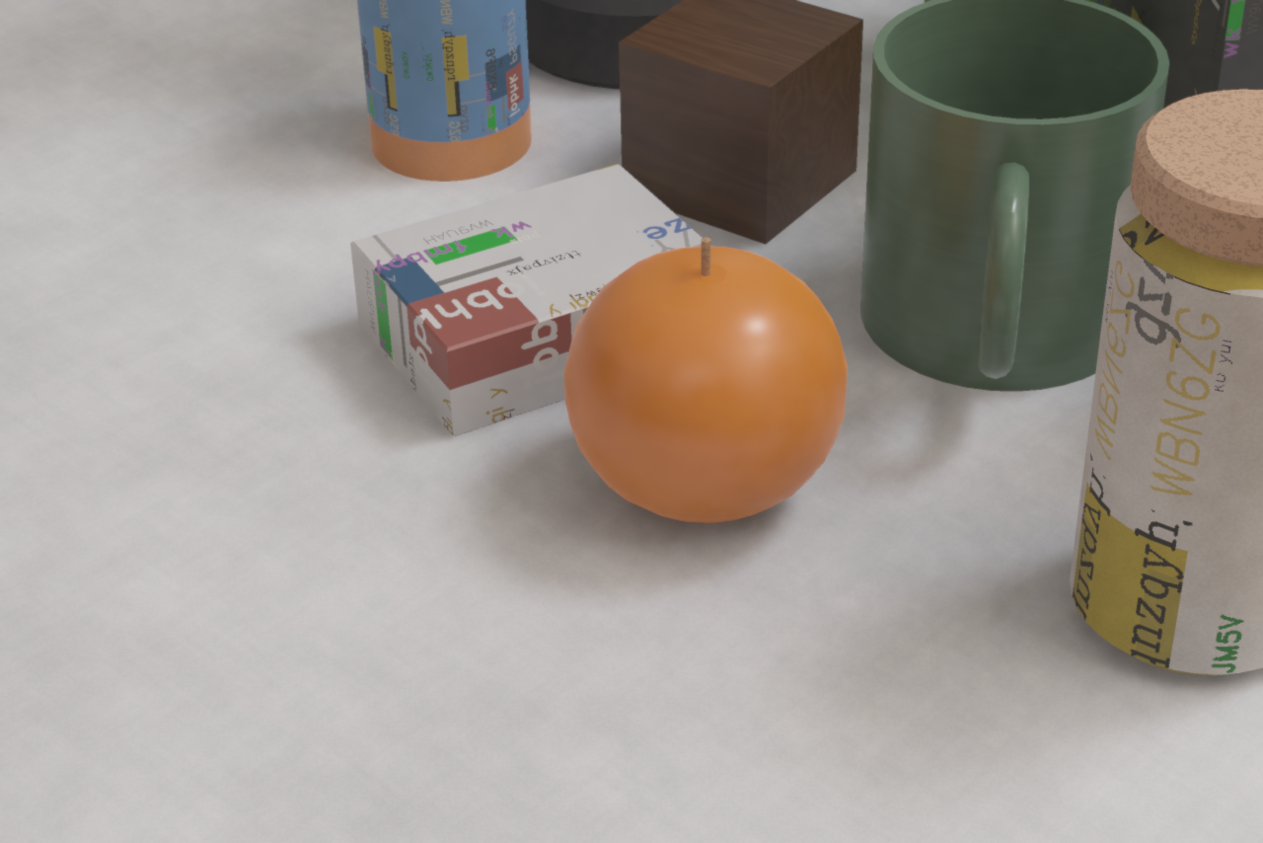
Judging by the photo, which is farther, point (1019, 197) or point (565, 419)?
point (565, 419)

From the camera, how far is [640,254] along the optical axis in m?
0.66

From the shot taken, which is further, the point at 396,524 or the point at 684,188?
the point at 684,188

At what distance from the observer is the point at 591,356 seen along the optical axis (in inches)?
22.81

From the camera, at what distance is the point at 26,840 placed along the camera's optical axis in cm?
51.8

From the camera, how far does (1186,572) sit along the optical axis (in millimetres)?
531

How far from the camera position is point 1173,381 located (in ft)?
1.66

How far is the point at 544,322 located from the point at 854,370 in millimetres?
96

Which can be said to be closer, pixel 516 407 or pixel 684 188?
pixel 516 407

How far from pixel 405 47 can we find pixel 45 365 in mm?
157

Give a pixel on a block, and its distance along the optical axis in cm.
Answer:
(742, 110), 70.0 cm

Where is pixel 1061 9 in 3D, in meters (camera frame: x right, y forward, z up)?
(0.127, 0.666, 0.122)

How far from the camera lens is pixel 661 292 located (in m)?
0.58

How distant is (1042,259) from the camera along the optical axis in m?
0.63

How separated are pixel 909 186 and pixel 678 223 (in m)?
0.08

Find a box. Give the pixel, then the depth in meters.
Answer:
[504, 289], 0.647 meters

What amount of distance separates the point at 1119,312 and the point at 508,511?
183mm

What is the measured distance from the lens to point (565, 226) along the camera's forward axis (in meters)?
0.68

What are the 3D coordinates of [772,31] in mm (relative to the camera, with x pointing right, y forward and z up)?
(45, 720, 125)
